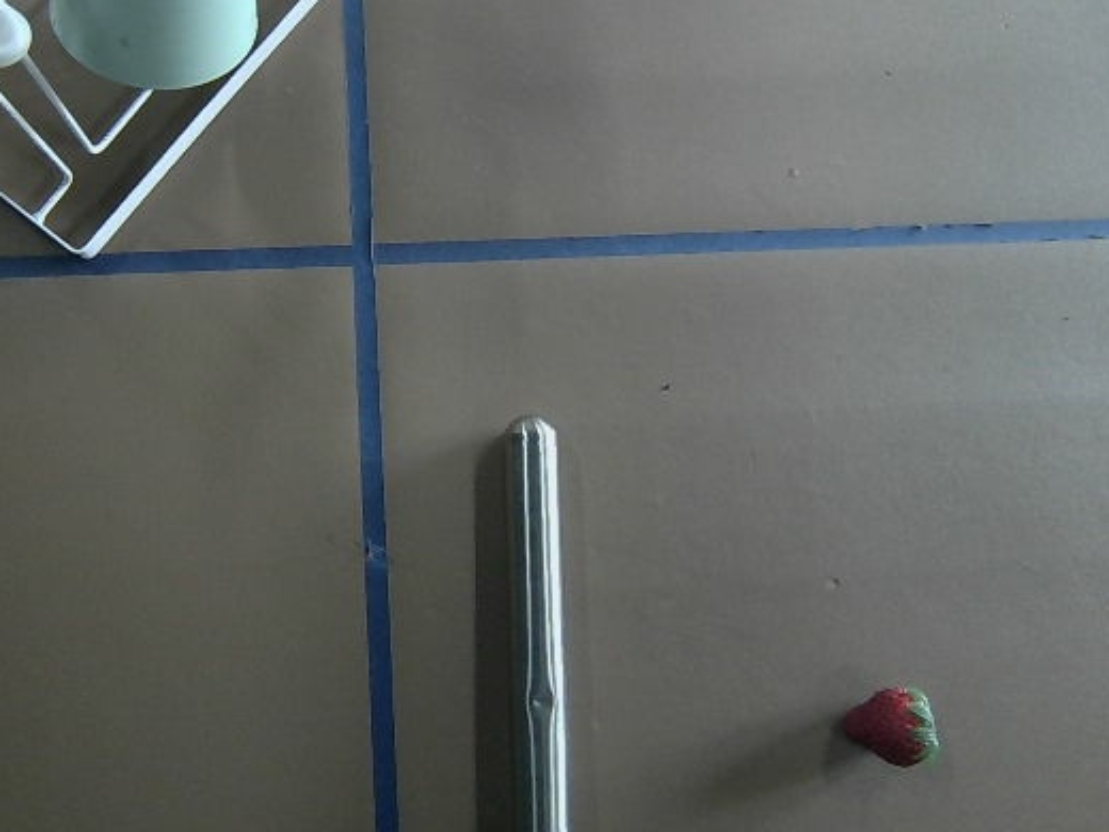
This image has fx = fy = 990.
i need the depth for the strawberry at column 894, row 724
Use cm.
41.4 centimetres.

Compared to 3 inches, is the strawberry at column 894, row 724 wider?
Nope.

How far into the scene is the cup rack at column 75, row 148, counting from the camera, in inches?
17.5 inches.

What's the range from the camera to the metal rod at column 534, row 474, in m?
0.427 metres.

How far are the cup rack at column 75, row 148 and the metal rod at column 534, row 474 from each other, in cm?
25.0 centimetres.

